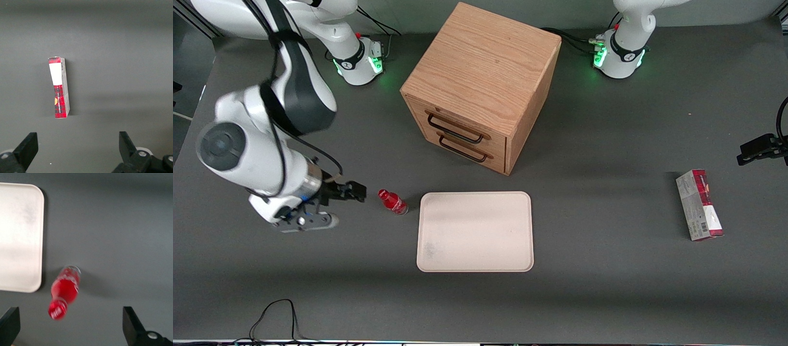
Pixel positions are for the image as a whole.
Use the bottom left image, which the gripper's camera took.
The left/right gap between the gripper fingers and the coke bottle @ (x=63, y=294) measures 2.0 cm left.
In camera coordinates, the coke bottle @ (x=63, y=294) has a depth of 30.0 cm.
